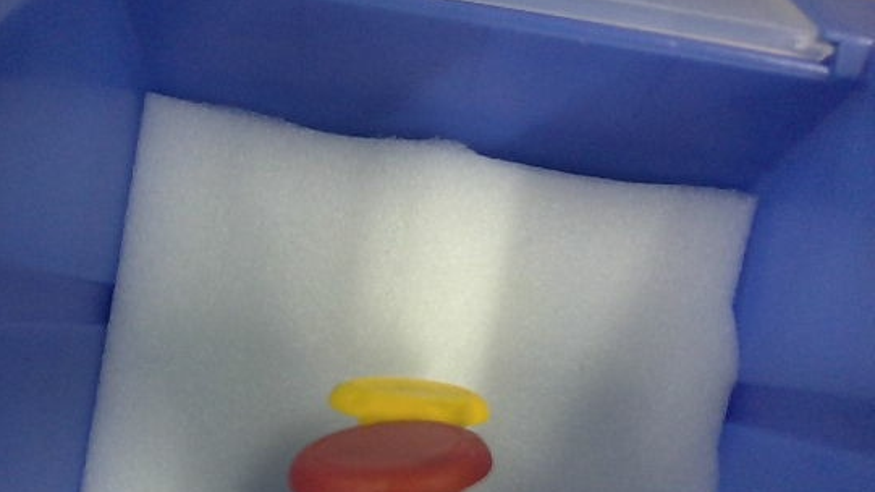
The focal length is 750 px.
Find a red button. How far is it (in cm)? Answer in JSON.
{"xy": [384, 476], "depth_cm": 15.3}
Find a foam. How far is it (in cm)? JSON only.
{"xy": [298, 259], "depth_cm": 20.6}
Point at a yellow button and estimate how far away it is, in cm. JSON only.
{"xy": [377, 400], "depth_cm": 18.5}
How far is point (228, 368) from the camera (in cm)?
20.6
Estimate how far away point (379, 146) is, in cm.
20.7
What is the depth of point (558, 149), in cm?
20.6
